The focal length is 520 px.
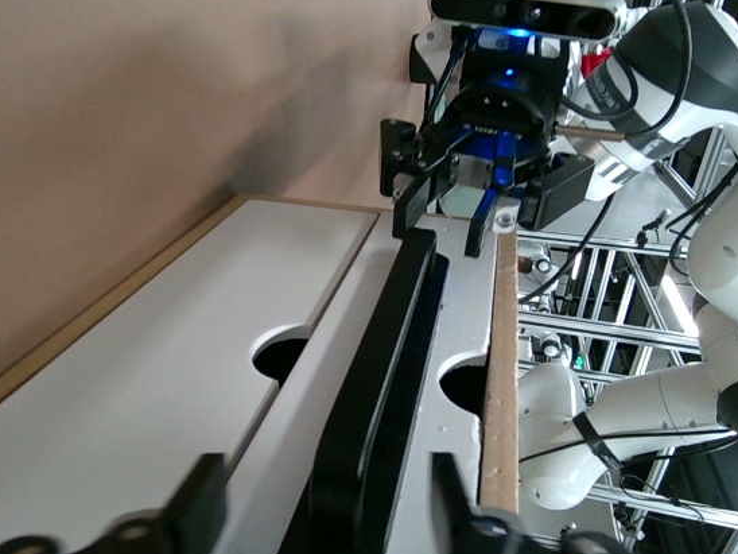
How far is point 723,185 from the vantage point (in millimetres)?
518

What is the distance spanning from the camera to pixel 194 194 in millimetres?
340

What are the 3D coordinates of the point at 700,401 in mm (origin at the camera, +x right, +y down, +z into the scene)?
(417, 156, 656)

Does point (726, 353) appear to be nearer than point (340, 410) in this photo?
No

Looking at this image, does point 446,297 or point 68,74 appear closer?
point 68,74

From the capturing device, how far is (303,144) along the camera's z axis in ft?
1.734

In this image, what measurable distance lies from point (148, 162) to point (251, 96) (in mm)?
137

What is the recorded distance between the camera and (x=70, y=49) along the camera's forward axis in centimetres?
22.5

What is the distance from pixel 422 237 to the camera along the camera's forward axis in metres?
0.265

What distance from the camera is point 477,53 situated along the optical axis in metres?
0.309

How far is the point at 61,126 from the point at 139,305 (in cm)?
9.5

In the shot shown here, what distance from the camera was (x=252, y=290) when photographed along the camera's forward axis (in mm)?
284

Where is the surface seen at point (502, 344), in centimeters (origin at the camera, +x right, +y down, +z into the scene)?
(6.2, 3.1, 24.3)

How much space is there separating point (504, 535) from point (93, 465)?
0.151 meters

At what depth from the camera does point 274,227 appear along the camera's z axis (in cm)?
34.8

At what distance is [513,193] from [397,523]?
0.229 m

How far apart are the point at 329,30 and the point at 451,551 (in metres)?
0.553

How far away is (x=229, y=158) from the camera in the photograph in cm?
37.9

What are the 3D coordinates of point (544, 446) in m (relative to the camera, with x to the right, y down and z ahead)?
(0.264, 0.256, 0.786)

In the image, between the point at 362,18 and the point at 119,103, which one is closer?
the point at 119,103

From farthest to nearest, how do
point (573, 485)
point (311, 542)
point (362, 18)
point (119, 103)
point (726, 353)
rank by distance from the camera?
point (573, 485) → point (362, 18) → point (726, 353) → point (119, 103) → point (311, 542)

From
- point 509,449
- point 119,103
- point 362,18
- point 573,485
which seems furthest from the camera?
point 573,485

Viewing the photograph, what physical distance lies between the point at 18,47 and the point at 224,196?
18.5 centimetres
